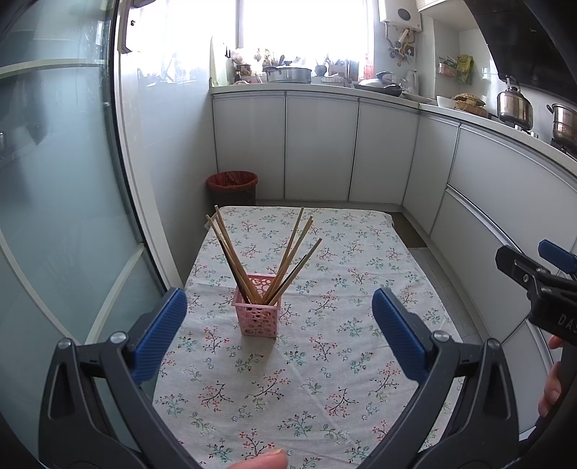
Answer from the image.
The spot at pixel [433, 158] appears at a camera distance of ninety-five centimetres.
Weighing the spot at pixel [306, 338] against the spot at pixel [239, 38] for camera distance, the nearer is the spot at pixel [306, 338].
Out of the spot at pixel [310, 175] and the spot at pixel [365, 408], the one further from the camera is the spot at pixel [310, 175].
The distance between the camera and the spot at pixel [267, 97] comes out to one hundred three centimetres.
